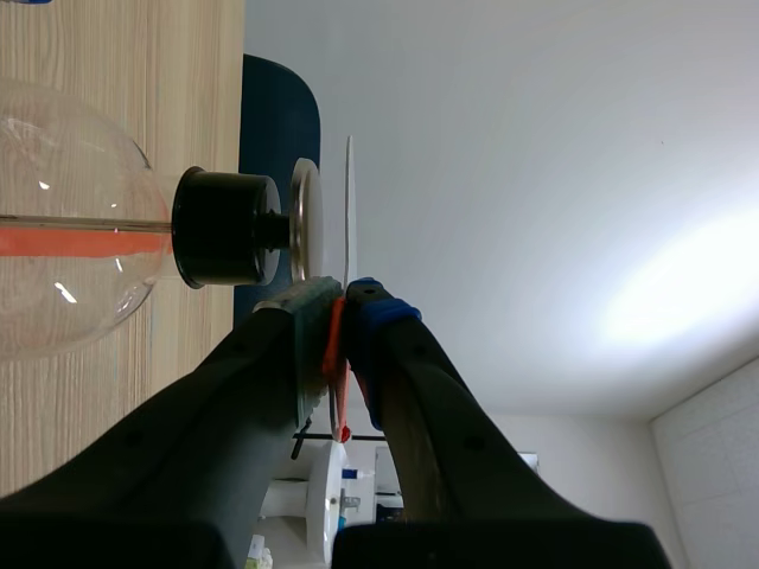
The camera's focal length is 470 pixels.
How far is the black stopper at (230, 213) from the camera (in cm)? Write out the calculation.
Actual size ≈ 3.4 cm
Edge pixels: (230, 173), (230, 283)
Size in the image = 283 − 173 = 110 px
Distance = focal length × actual size / size in the image = 470 × 3.4 / 110 = 14.5 cm
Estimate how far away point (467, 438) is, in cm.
6.8
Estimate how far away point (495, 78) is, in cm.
99.6
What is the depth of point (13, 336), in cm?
13.1
